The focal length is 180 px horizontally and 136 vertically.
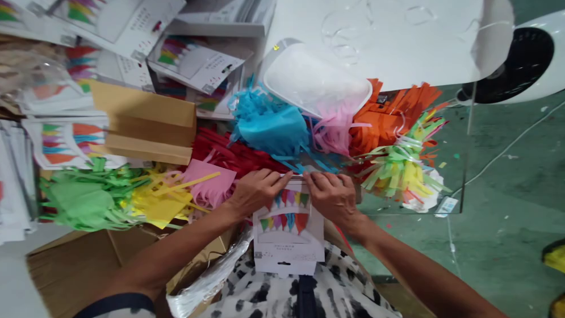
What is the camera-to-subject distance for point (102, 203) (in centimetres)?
36.9

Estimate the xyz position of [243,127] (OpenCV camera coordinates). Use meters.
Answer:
(-0.075, -0.078, 0.349)

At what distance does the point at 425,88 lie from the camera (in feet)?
1.416

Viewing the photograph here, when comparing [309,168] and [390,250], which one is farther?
[309,168]

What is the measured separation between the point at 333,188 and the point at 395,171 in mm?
128

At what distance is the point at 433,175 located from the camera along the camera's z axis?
427 mm

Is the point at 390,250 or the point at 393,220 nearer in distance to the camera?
the point at 390,250

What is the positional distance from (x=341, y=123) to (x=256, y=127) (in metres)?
0.160

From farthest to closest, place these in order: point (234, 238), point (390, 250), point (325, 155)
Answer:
point (234, 238), point (325, 155), point (390, 250)

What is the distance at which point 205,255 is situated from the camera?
607mm

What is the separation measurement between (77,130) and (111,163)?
4.35 inches

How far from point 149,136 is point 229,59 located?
264 millimetres

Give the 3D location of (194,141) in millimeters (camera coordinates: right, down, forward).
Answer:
(-202, -52, 406)

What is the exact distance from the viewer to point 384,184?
0.369 m

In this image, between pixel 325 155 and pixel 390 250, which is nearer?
pixel 390 250

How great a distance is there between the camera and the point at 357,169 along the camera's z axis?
1.329 feet

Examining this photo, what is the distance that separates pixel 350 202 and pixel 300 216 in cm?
13.6

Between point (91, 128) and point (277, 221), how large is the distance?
50.7 cm

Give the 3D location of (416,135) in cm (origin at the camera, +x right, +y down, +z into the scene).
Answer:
(25.8, -5.8, 37.4)

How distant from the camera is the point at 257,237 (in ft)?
1.343

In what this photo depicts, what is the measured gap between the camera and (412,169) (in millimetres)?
361

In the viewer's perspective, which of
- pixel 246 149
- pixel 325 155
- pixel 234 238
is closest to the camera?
pixel 246 149

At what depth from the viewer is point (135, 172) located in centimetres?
40.9
